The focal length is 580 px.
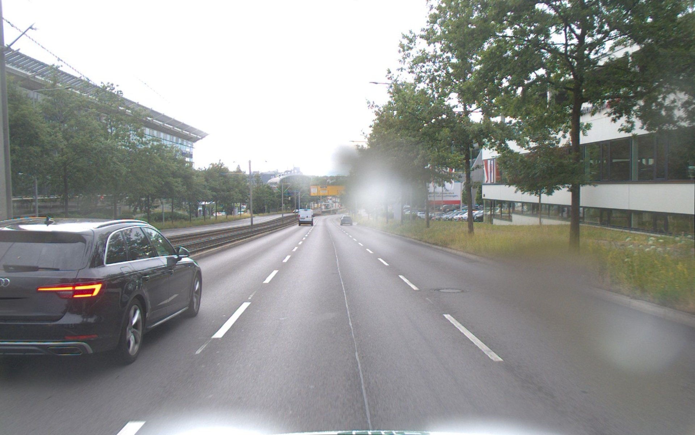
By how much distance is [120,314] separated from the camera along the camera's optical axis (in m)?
5.62

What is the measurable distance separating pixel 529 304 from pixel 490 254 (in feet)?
31.0

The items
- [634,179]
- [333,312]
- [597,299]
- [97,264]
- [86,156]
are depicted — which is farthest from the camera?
[86,156]

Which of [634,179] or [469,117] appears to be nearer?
[469,117]

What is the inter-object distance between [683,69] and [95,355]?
14.0 m

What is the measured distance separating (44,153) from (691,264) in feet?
144

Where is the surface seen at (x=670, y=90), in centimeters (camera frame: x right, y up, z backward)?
(738, 273, -1361)

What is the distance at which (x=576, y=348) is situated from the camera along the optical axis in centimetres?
683

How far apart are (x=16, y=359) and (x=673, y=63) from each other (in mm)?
13464

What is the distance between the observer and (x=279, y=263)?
60.6 feet

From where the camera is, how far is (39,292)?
4.35 meters

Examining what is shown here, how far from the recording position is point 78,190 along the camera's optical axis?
52.7 metres

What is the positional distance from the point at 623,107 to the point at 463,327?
8264mm

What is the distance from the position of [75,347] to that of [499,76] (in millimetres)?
14252

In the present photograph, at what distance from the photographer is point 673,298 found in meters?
9.20

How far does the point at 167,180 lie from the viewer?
7374cm

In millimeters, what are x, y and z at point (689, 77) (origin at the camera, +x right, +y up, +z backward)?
(8610, 3320, -14985)

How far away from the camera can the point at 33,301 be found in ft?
14.3

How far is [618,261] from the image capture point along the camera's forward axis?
44.7 feet

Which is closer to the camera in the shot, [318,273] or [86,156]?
[318,273]

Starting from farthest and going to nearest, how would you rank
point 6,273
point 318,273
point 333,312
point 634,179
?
point 634,179 → point 318,273 → point 333,312 → point 6,273

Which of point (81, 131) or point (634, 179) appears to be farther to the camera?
point (81, 131)

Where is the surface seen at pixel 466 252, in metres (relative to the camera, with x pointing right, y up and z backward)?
(4.28, -1.37, -22.16)
